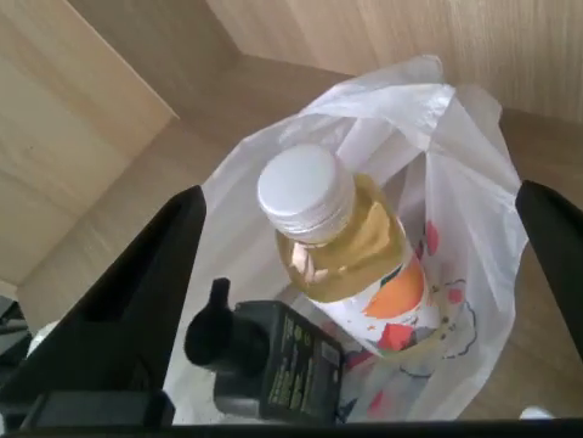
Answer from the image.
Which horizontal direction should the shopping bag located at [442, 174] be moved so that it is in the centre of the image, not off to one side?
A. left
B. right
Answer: A
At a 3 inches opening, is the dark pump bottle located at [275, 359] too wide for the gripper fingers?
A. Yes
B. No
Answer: B
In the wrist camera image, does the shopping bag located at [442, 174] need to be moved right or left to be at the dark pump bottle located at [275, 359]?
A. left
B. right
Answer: A
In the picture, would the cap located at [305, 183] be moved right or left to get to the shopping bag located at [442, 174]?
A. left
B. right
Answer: B
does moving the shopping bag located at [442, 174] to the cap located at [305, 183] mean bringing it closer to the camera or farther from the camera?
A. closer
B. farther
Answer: A
